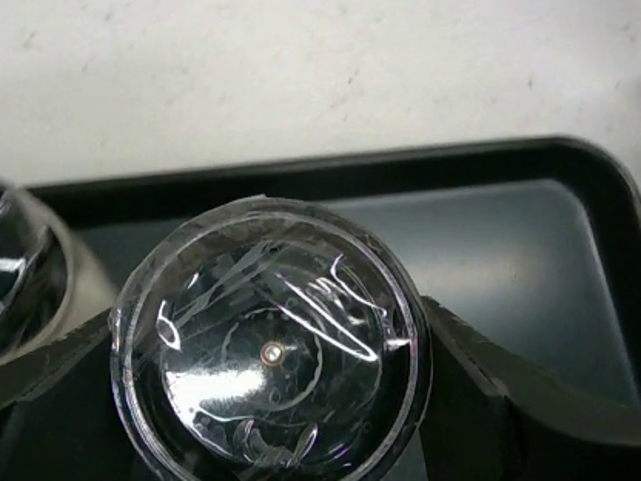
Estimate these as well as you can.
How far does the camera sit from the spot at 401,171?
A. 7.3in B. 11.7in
B
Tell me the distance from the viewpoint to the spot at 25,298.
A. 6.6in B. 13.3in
A
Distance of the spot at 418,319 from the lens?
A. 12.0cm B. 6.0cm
A
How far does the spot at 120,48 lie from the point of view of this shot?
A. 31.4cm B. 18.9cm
A
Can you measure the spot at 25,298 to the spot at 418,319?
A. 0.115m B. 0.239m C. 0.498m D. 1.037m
A
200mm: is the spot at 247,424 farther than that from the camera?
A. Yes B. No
B
